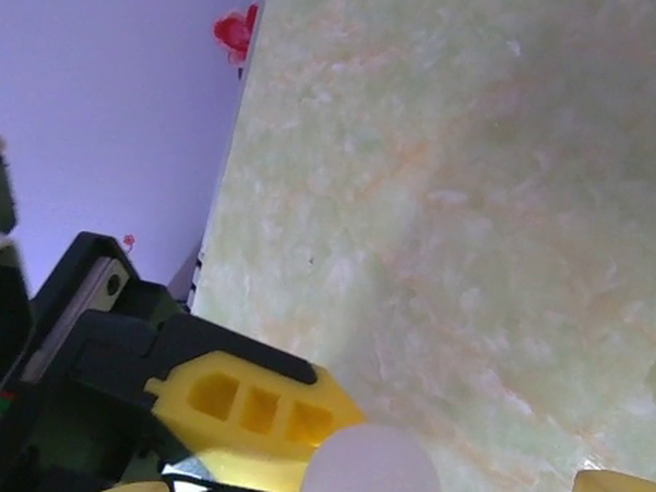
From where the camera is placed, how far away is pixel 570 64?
11.11 inches

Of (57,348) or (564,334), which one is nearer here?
(57,348)

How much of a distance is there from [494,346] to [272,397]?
0.637 ft

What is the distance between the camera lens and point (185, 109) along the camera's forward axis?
65.0cm

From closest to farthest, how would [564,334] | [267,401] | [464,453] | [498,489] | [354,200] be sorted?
[267,401] < [564,334] < [498,489] < [464,453] < [354,200]

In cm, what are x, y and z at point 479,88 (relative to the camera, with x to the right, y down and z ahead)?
(8.6, -8.9, 32.9)

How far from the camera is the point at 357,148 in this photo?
41.6cm

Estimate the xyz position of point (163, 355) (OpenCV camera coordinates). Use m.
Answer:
(-0.039, 0.026, 0.140)

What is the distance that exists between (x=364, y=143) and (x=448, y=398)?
0.604ft

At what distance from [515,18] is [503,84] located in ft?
0.12

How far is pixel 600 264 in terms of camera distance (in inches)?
10.23

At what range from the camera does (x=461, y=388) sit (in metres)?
0.32

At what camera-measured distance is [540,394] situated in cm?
27.9

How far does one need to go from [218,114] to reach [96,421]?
0.56 meters

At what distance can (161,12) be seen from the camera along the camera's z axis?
0.60m

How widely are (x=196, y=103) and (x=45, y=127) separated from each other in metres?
0.15

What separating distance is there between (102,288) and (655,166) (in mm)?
224

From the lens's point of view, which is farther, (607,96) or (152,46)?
(152,46)

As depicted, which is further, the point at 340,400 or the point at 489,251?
the point at 489,251

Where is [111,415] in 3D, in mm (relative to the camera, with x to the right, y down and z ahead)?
(-53, 41, 143)

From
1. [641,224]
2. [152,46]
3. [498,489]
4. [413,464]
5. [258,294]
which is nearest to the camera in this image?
[413,464]

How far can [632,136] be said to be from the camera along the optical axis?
0.25m

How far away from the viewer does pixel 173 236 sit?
698 millimetres
